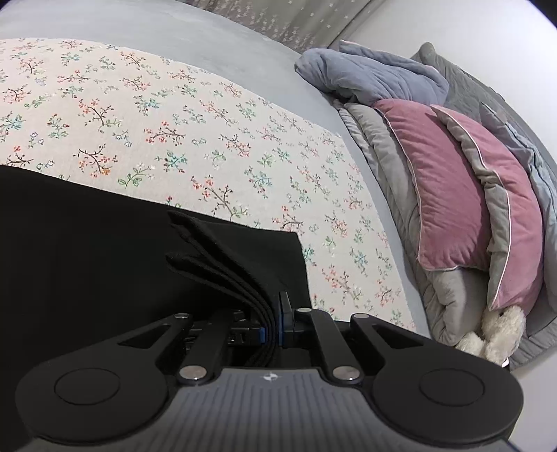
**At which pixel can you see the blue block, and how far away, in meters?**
no blue block in this image

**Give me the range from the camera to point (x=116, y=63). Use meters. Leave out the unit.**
0.296

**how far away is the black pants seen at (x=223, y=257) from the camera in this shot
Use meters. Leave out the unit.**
0.122

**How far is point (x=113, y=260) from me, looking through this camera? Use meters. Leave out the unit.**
0.175

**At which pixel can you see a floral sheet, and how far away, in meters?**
(x=173, y=132), 0.291 m

